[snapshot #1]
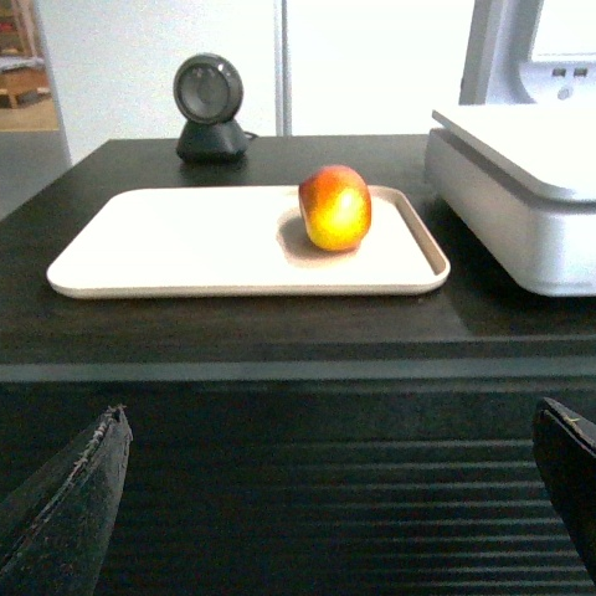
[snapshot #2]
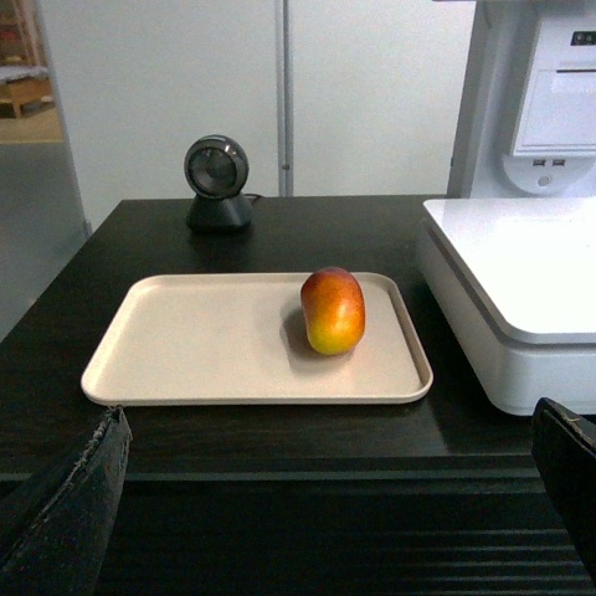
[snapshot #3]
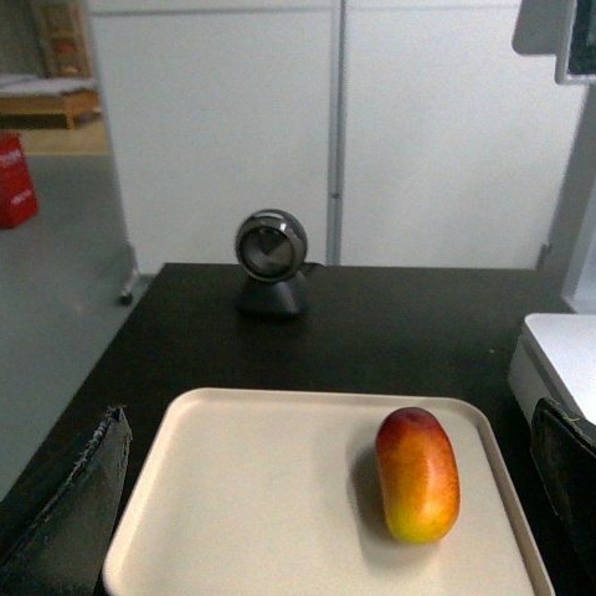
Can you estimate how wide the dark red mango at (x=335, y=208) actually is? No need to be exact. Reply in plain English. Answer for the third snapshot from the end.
For the dark red mango at (x=335, y=208), the width is 6 cm.
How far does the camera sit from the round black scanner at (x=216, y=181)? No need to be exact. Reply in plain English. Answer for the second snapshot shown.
From the lens, the round black scanner at (x=216, y=181) is about 71 cm away.
